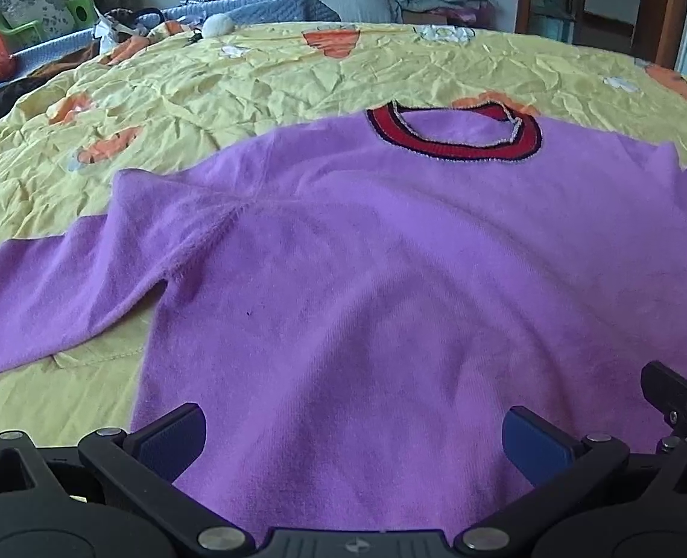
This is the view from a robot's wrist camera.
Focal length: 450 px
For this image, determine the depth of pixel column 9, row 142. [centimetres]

50.3 cm

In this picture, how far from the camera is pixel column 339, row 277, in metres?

0.289 m

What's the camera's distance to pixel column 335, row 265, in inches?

11.7 in

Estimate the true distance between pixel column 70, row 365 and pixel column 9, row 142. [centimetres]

46.8 cm

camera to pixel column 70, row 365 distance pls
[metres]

0.260 m

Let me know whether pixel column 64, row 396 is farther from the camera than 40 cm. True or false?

false

